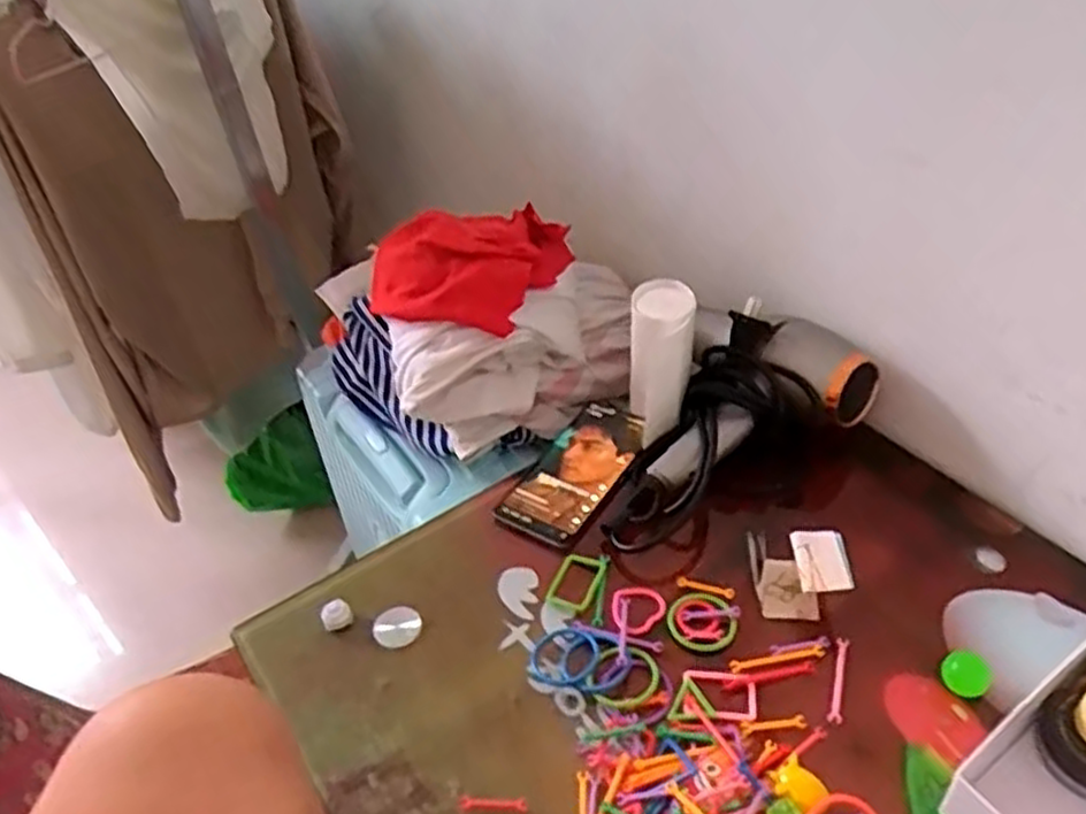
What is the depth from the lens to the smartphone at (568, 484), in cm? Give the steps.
Edge pixels: (634, 415), (524, 534)
True size across the view ≈ 14.0 cm
Size in pixels = √((634 − 524)² + (534 − 415)²) = 162 px
Focal length ≈ 840 px
Distance = focal length × true size ÷ size in pixels = 840 × 14.0 ÷ 162 = 72.6 cm
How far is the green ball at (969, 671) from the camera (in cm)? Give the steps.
Edge pixels: (938, 674), (993, 675)
True size across the view ≈ 3.6 cm
Size in pixels = √((993 − 938)² + (675 − 674)²) = 55 px
Distance = focal length × true size ÷ size in pixels = 840 × 3.6 ÷ 55 = 55.0 cm
